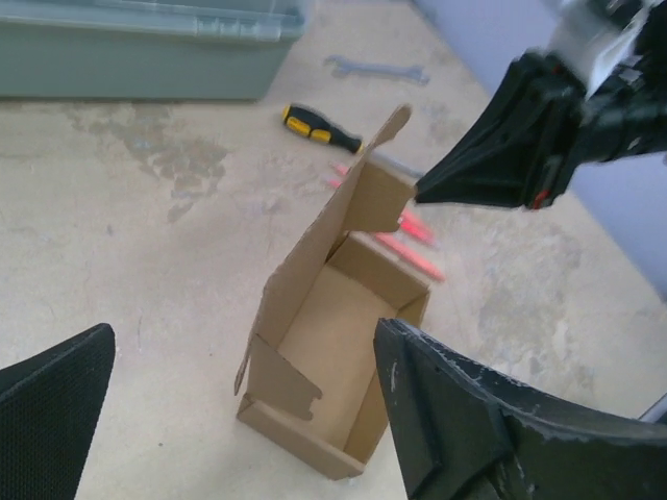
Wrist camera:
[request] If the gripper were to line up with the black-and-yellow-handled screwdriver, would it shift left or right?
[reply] right
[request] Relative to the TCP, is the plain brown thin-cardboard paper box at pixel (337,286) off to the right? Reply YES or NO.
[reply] YES
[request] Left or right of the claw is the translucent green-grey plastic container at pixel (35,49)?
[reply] left
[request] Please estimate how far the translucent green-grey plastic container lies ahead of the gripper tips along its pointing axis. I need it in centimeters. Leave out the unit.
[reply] 30.5
